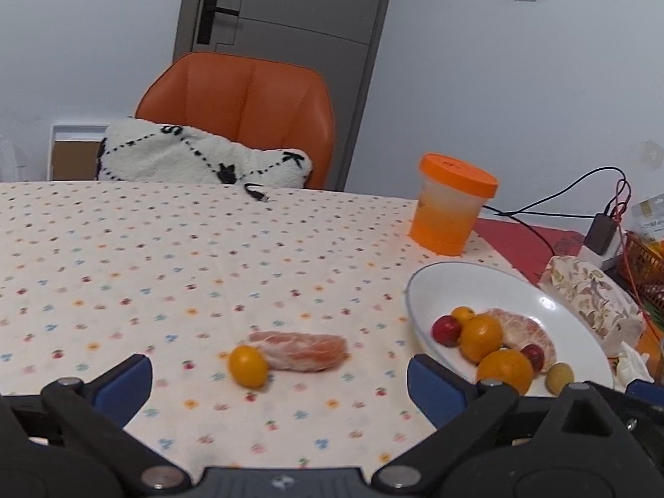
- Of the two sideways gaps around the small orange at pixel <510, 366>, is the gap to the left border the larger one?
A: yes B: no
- A: yes
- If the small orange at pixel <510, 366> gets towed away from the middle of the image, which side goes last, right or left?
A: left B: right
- A: left
